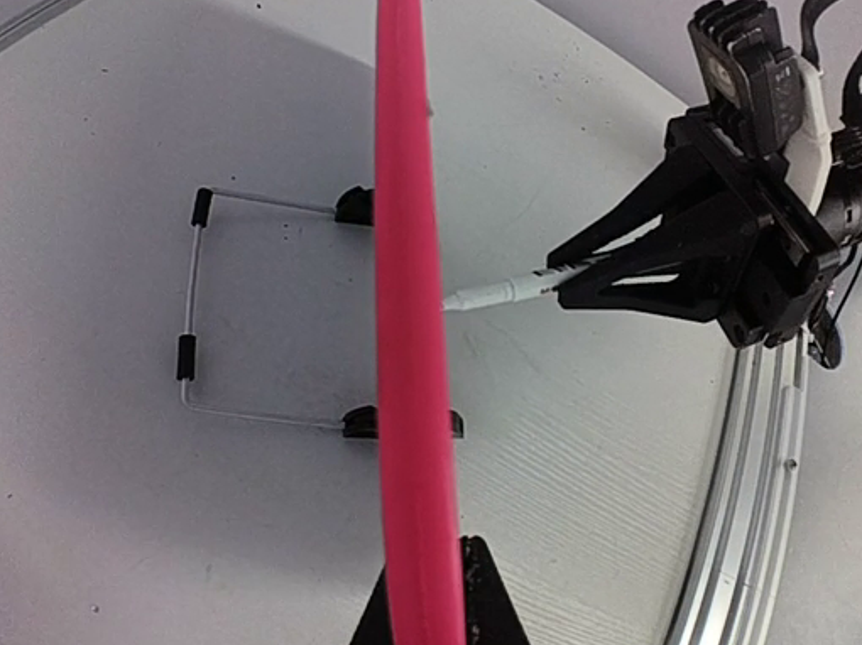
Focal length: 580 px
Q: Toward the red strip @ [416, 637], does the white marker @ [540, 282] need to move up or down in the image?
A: down
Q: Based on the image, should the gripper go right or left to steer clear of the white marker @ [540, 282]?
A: left
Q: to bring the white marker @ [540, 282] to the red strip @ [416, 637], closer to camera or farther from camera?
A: closer
